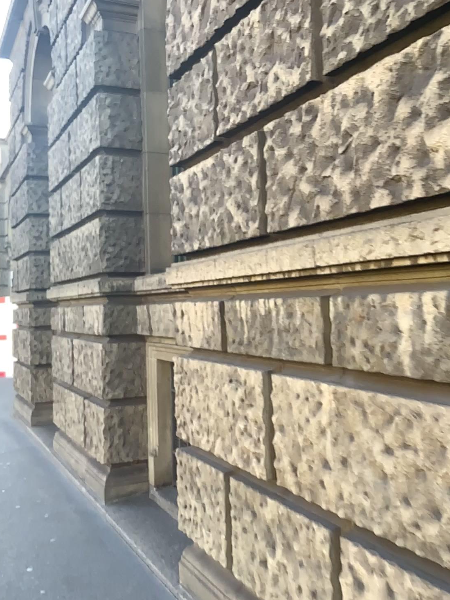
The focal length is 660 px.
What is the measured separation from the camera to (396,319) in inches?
77.6

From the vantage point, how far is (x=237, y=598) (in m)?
3.08

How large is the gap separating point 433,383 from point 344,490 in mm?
563

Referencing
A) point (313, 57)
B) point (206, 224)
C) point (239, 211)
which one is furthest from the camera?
point (206, 224)

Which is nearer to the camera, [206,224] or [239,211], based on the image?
[239,211]

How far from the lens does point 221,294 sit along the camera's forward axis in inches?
124

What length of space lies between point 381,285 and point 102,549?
304cm

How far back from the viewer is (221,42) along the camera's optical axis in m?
3.06

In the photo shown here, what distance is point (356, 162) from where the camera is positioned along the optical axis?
6.93 ft

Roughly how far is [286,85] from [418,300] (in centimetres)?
111

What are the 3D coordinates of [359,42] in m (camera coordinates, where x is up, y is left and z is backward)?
(0.83, -0.43, -2.08)

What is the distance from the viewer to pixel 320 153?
7.61 ft

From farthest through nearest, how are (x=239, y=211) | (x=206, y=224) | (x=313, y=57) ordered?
(x=206, y=224)
(x=239, y=211)
(x=313, y=57)

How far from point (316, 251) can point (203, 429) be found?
1.45 meters

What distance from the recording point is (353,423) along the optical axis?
2.14 meters

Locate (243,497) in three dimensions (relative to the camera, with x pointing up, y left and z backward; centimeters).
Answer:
(-89, -8, -300)

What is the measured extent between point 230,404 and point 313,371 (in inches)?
29.1

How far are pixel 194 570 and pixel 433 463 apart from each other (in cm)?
217

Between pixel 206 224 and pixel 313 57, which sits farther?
pixel 206 224

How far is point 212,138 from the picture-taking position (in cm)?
321

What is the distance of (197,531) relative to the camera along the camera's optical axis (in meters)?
3.52

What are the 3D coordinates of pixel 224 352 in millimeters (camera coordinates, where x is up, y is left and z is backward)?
(-252, 1, -3159)
